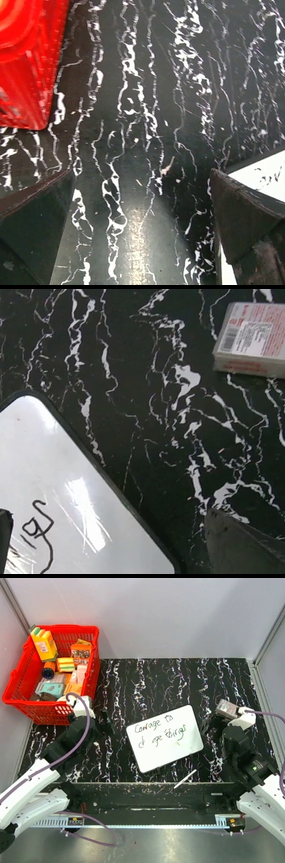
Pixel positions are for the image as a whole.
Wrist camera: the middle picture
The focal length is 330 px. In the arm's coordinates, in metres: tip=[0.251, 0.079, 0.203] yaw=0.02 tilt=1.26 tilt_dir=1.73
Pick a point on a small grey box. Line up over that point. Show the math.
Small grey box: at (282, 331)
Where the gripper would land: (192, 562)
Error right in the image ≈ 0.111 m
Error up in the image ≈ 0.209 m
Image right, in the arm's axes = (cos(yaw), sin(yaw)) = (cos(0.02), sin(0.02)) = (1.000, 0.020)
Image up, in the arm's axes = (-sin(yaw), cos(yaw)) = (-0.020, 1.000)
Move = error right × image right + error up × image up = 0.111 × (1.000, 0.020) + 0.209 × (-0.020, 1.000) = (0.107, 0.211) m
Goal = tip + move = (0.251, 0.079) + (0.107, 0.211) = (0.358, 0.290) m
Length of the move = √(0.107² + 0.211²) = 0.237 m
Lined up before moving (within 0.02 m)? 0.237 ≥ 0.02, so no
